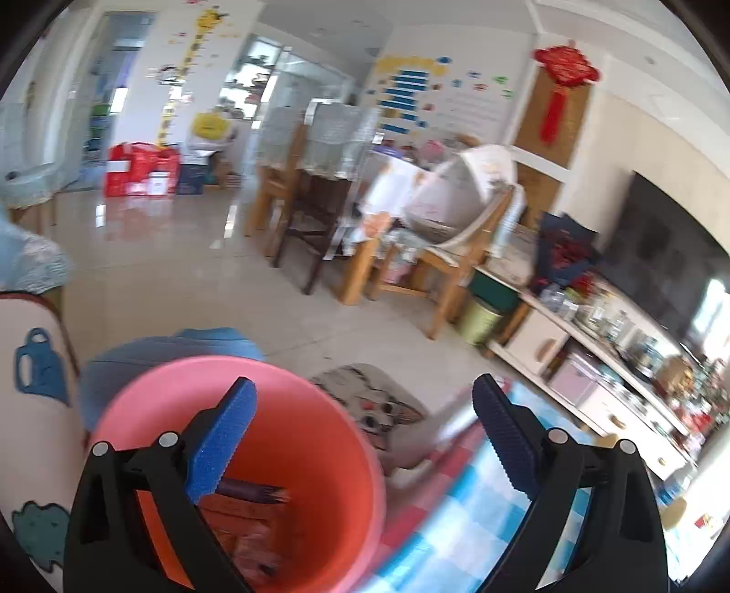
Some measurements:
the spot at pixel (287,235) depth - 4.8 ft
the spot at pixel (506,234) distance to camera - 4.2 ft
camera proximity the spot at pixel (370,349) vs the pink bucket at pixel (320,456) - the pink bucket at pixel (320,456)
far object the spot at pixel (400,279) vs the spot at pixel (356,435) - the spot at pixel (400,279)
measured depth of the spot at pixel (367,246) - 4.4 ft
the spot at pixel (268,191) distance from lens - 5.4 ft
